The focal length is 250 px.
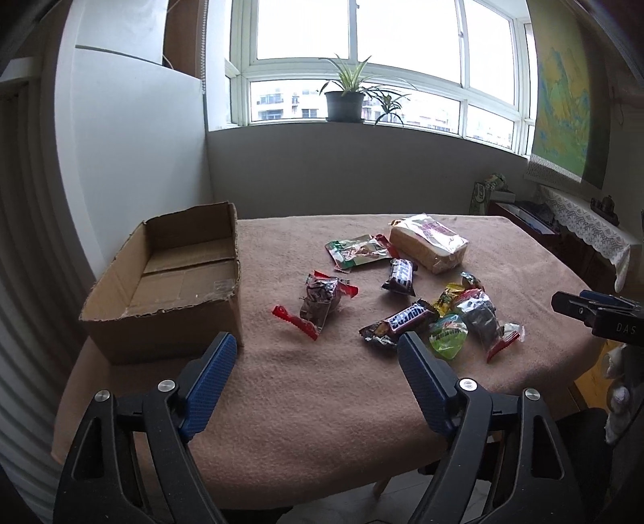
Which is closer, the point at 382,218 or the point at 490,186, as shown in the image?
the point at 382,218

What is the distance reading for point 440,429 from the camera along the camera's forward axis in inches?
2.38

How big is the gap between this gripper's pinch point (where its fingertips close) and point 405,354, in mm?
49

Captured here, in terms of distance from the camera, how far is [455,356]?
19.6 centimetres

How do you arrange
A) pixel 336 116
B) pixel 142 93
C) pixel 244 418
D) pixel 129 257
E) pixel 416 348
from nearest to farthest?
pixel 416 348, pixel 244 418, pixel 129 257, pixel 142 93, pixel 336 116

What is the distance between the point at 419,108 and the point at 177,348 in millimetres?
1888

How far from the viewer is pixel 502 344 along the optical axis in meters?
0.19

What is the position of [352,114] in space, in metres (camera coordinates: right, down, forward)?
(0.123, -0.537, 0.747)

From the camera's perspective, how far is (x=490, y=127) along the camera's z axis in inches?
56.30

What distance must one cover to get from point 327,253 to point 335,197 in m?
0.58

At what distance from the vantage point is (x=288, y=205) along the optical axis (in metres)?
0.89

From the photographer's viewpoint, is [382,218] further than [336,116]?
No

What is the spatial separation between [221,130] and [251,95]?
0.82 m

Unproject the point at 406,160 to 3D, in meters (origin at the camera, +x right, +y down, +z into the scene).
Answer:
(0.340, -0.410, 0.840)

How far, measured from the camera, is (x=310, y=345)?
21.6 cm

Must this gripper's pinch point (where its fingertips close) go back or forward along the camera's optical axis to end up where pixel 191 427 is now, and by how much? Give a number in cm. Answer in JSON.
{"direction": "back", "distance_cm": 7.1}

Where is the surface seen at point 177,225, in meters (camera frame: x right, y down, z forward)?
(-0.233, -0.070, 0.362)

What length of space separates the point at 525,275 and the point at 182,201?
0.78 meters

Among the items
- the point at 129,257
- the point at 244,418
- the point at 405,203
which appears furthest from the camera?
the point at 405,203

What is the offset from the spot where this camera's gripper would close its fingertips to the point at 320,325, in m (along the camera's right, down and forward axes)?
(0.003, 0.018, 0.095)

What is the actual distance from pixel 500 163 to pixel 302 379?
1256 mm

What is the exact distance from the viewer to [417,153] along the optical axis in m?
0.83

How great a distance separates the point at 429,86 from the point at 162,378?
1.97 metres

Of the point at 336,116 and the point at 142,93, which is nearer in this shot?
the point at 142,93

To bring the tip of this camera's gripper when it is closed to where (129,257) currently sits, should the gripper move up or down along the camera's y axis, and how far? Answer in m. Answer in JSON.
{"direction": "up", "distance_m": 0.048}

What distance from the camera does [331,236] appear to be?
407 mm

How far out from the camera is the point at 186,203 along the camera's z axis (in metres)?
0.59
